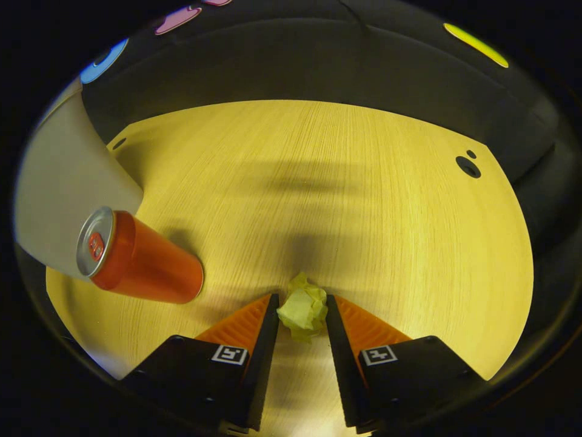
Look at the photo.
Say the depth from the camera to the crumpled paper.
0.12 meters
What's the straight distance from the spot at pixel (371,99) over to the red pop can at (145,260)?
0.43 meters
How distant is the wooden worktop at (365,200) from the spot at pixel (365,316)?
0.14 meters
